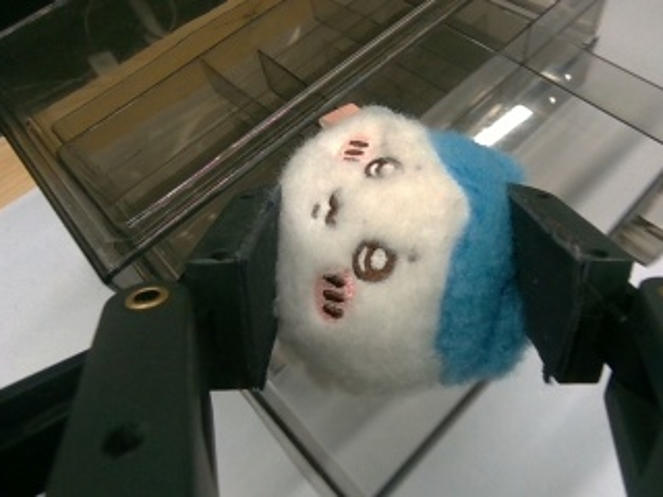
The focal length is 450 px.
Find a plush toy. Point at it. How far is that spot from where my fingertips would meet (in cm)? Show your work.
Where the fingertips would meet: pixel (386, 229), depth ≈ 10.8 cm
Plush toy: pixel (398, 305), depth ≈ 8.8 cm
Forward = object depth − fingertip depth = 8.8 − 10.8 = -2.0 cm
Right of the fingertips ≈ 0.1 cm
Down from the fingertips ≈ 1.6 cm
Straight-line distance = √(forward² + right² + down²) = √((-2.0)² + 0.1² + 1.6²) = 2.6 cm
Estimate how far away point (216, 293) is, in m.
0.075
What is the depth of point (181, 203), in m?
0.119
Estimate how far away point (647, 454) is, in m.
0.064
